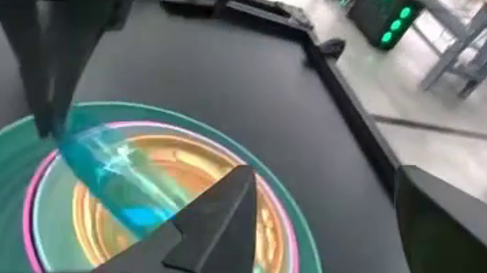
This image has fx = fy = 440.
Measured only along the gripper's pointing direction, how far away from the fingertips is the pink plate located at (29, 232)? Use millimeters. The pink plate located at (29, 232) is 114 millimetres ahead.
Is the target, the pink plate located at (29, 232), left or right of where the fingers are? Looks like left.
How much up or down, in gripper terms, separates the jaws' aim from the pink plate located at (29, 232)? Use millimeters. Approximately 97 millimetres down.
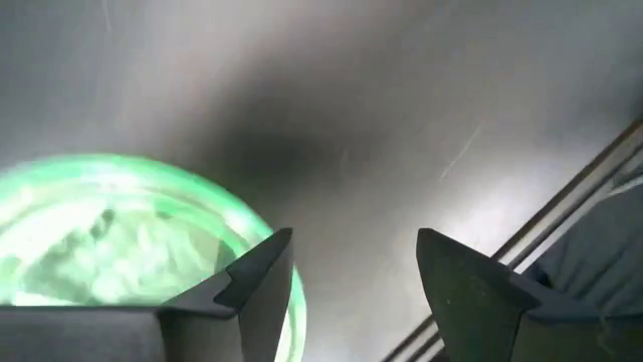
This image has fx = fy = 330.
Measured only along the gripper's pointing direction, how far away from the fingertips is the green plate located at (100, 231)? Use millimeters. The green plate located at (100, 231) is 31 millimetres ahead.
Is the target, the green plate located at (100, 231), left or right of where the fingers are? Looks like left.
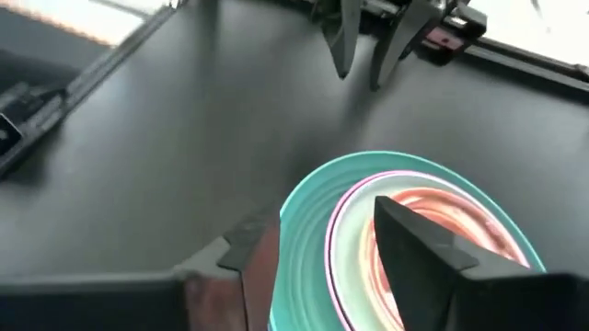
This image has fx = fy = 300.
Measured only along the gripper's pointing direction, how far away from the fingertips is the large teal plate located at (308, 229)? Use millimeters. The large teal plate located at (308, 229) is 120 millimetres ahead.
